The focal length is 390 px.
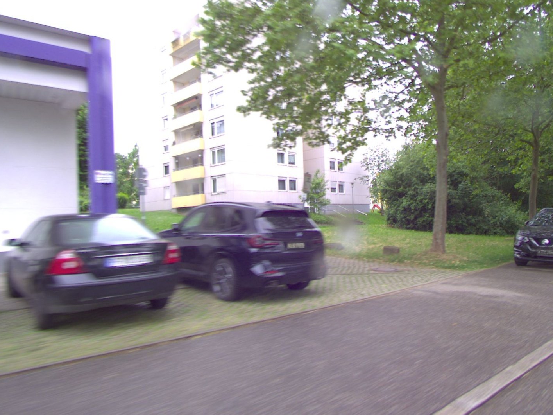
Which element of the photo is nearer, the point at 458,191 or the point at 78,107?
the point at 78,107

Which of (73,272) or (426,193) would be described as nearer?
(73,272)

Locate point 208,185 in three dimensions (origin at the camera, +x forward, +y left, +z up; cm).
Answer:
(3744, 648, 203)

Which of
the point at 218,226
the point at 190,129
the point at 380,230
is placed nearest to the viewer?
the point at 218,226

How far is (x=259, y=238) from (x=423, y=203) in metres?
20.2

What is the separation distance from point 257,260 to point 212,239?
1254 millimetres

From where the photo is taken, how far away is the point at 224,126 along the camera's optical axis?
35.6 m

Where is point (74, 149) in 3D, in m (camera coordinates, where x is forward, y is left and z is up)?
(11.74, 5.96, 1.65)

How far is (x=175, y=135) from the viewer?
41760 mm

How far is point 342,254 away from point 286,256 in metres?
7.18

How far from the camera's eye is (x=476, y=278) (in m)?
8.28

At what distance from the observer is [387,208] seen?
2715cm

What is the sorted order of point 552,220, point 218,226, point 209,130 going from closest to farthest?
point 218,226 → point 552,220 → point 209,130

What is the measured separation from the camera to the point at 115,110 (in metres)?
10.3

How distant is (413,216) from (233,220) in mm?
20084

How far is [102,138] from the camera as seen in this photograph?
23903 mm

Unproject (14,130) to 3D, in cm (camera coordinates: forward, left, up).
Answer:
(1093, 716, 202)

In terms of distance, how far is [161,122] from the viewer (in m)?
46.0

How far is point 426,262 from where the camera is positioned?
421 inches

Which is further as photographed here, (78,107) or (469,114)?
(469,114)

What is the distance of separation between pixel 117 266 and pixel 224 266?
6.89 ft

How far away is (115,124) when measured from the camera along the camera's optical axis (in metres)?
10.3

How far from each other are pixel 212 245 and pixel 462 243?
13.2 m
